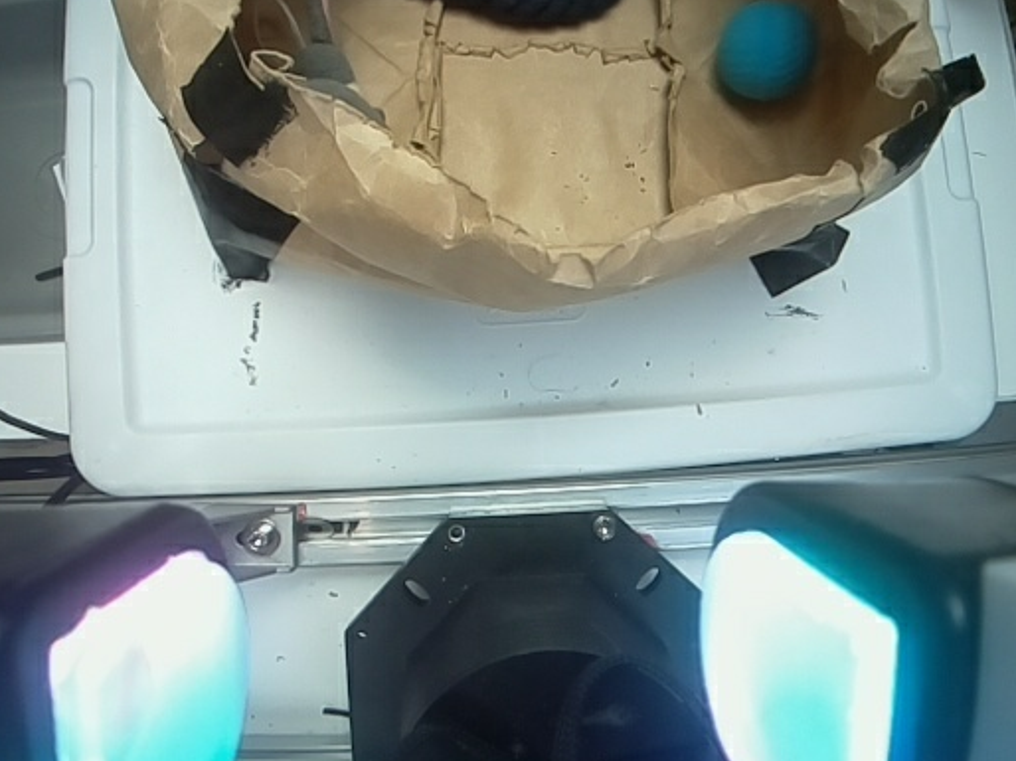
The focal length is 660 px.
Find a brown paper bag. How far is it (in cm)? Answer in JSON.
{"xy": [540, 169], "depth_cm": 28.7}
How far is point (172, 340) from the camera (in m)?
0.287
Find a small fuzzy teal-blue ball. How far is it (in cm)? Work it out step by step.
Position in the image: (767, 48)
Edge pixels: (766, 0), (766, 99)
Span in the image = 99 − 0 = 99 px
Physical span ≈ 3.8 cm
Depth = focal length × physical span / span in the image = 660 × 3.8 / 99 = 25.3 cm
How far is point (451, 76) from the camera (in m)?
0.290
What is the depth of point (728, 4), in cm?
28.7
